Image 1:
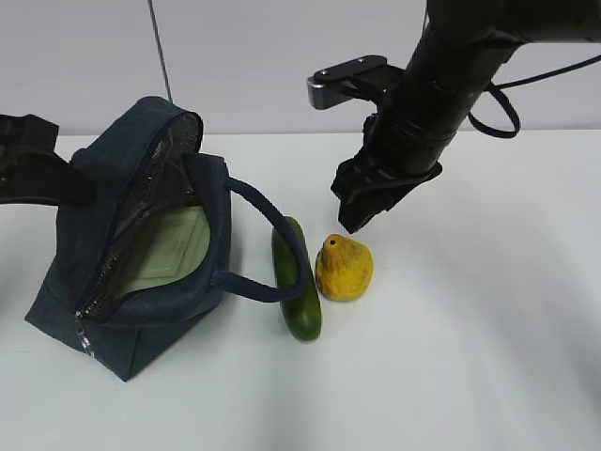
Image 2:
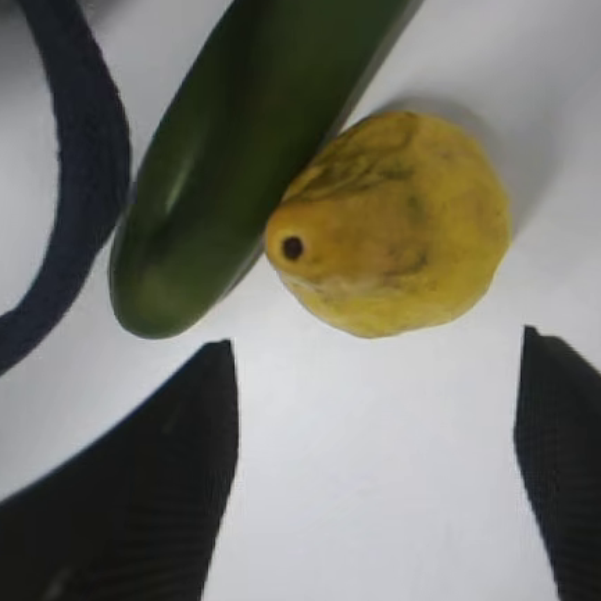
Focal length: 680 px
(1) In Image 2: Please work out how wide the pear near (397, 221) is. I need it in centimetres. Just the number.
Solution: 7.0
